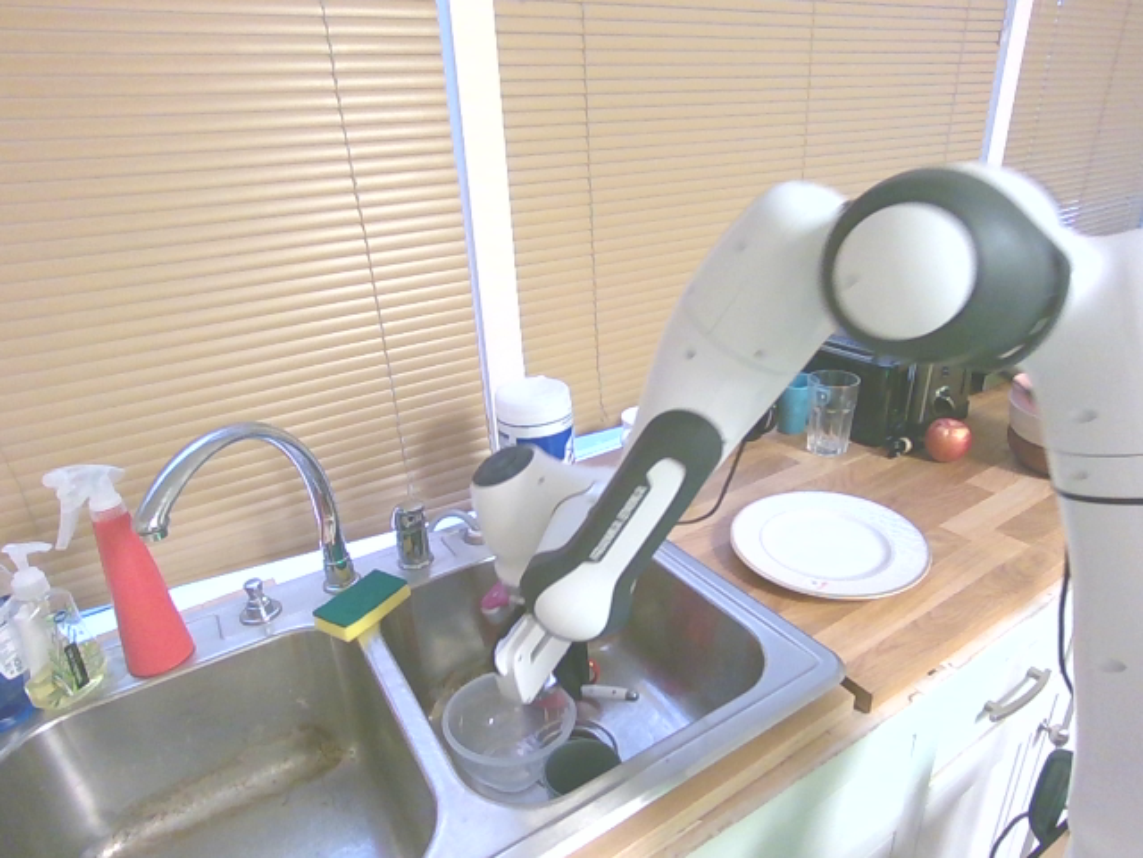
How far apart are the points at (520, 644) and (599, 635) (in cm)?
14.7
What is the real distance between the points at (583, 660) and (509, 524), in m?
0.26
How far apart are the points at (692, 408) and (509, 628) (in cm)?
34.0
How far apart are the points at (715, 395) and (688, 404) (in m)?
0.02
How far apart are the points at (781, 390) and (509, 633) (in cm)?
37.9
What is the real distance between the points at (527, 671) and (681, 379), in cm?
38.2
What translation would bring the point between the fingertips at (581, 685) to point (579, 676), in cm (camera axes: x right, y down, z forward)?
-0.3, -2.1, -2.8
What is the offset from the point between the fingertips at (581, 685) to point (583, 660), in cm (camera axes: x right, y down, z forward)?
0.2, -3.9, -2.5
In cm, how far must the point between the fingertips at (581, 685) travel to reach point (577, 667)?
4.8
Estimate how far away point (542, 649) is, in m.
0.75
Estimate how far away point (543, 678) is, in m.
0.76
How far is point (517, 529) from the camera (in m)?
0.68
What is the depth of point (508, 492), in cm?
66.4
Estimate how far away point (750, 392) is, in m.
0.51
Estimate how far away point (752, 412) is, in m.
0.52
